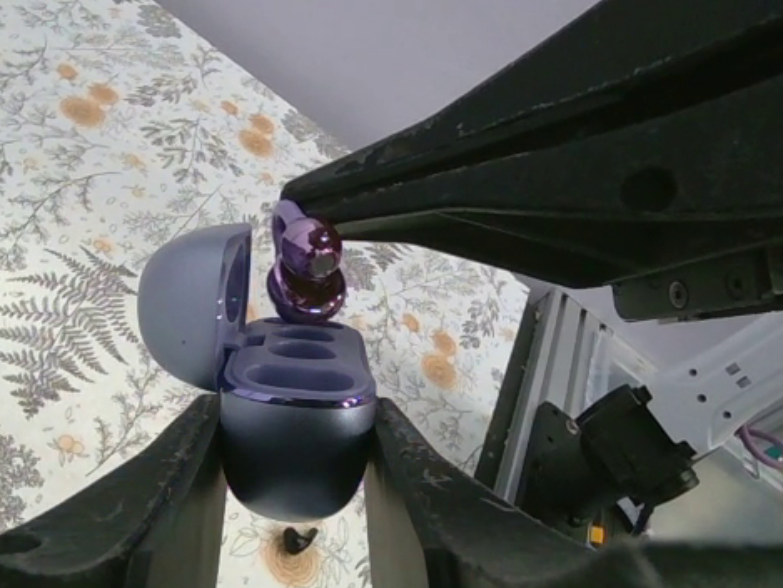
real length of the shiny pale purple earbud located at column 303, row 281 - 22 millimeters.
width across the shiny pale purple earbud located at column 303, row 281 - 13 millimeters.
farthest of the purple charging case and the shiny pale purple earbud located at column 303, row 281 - The shiny pale purple earbud.
